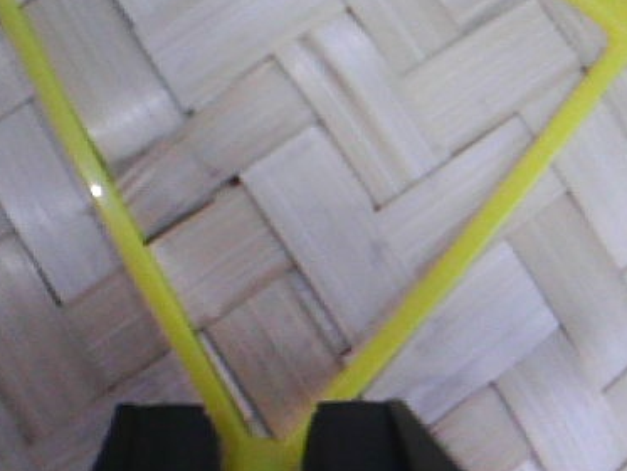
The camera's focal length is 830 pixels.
Q: Find the distance between pixel (279, 197) and the camera.
(A) 1.4 cm (B) 13.3 cm (C) 6.3 cm (D) 3.0 cm
A: (B) 13.3 cm
Q: Distance of pixel (437, 7) from the lens?
(A) 14.5 cm (B) 7.9 cm
A: (A) 14.5 cm
Q: So how far is pixel (491, 96) from pixel (437, 7)?
(A) 6.7 cm (B) 1.8 cm (C) 3.5 cm
A: (B) 1.8 cm
